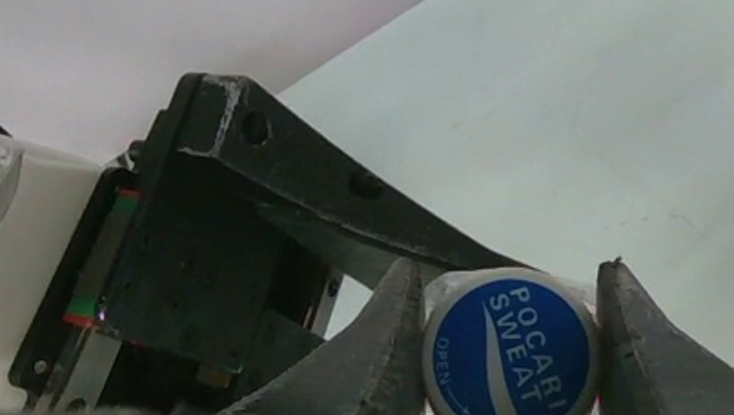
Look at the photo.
Seen from the camera, pixel column 22, row 68 lies at a depth of seven hundred fifteen millimetres.
The picture puts pixel column 541, row 312 at a depth of one hundred seventeen millimetres.
Pixel column 376, row 184 is at a depth of two hundred four millimetres.
